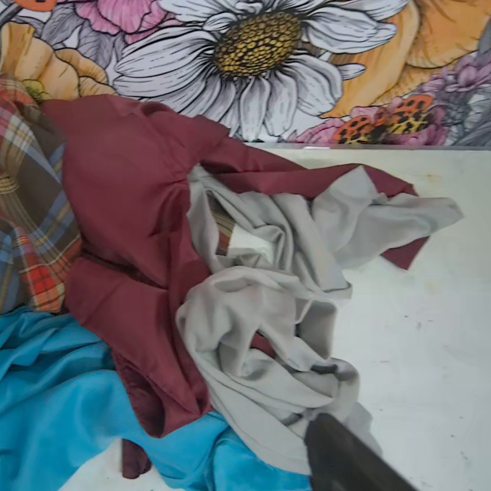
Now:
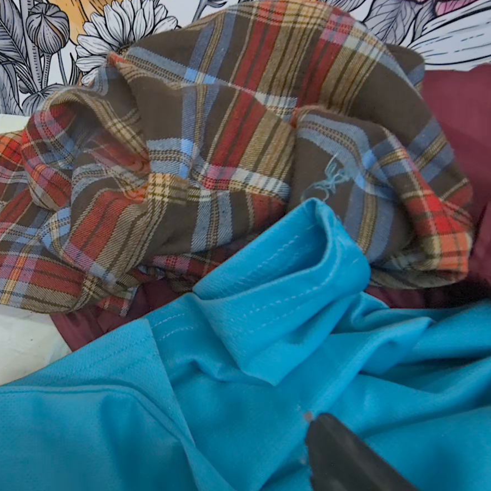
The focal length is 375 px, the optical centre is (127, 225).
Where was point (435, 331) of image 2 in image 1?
[51, 339]
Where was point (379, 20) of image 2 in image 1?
[88, 47]
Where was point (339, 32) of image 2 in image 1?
[1, 125]
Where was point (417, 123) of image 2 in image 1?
[50, 199]
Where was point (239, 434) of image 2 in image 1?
out of view
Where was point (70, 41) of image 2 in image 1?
out of view
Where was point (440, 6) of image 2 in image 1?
[128, 38]
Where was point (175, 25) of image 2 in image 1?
out of view
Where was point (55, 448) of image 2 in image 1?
out of view
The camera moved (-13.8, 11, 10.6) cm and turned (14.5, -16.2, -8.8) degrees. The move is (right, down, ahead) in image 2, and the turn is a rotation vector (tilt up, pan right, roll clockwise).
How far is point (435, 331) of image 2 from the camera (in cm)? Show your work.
Match in image 1: (51, 339)
Lens distortion: small, but non-square pixels can throw off triangulation
Depth by eye: about 17.3 cm
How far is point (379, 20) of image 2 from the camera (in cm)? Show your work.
Match in image 1: (88, 47)
Lens distortion: small, but non-square pixels can throw off triangulation
Depth by eye: about 35.9 cm
